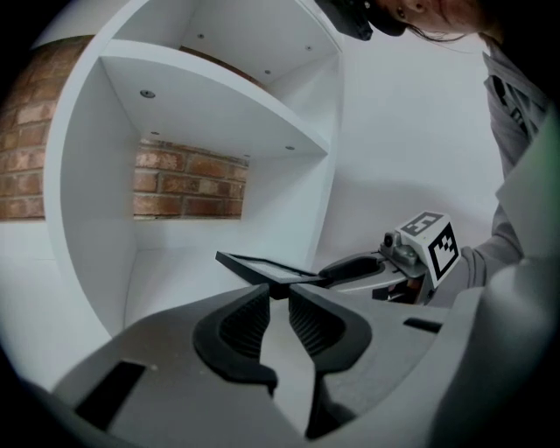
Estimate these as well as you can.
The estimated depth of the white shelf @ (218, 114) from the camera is 108 millimeters.
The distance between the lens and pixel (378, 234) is 402 millimeters.
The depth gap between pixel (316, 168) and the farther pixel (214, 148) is 36 millimeters.
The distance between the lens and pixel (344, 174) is 477 millimeters.
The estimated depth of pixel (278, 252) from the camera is 253 millimeters.
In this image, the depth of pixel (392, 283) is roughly 113 millimeters.
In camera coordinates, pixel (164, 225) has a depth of 231 millimeters.
